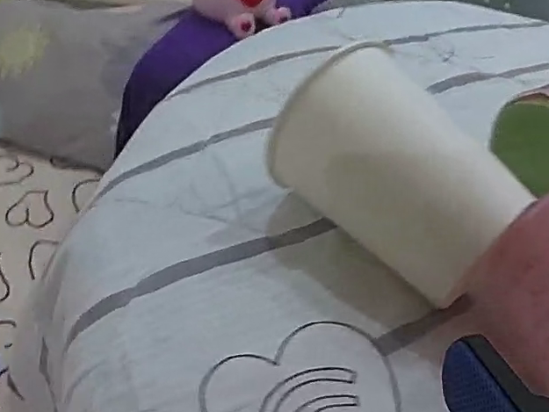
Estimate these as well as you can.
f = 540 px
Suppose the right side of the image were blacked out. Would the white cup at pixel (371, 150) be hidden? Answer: yes
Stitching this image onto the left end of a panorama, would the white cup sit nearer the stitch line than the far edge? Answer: yes
